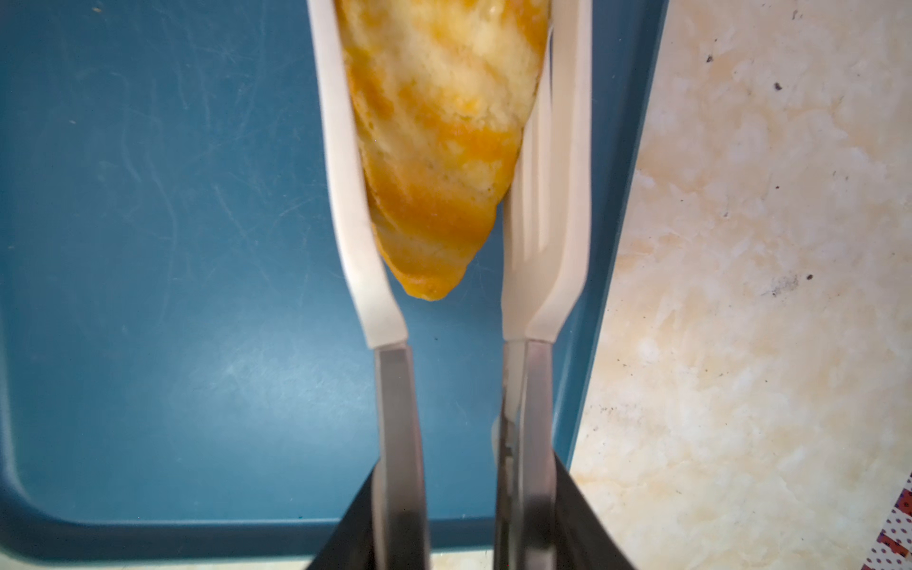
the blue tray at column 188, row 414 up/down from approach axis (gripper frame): 2.9 cm down
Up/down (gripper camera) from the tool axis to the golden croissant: Up
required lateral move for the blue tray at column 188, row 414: Left
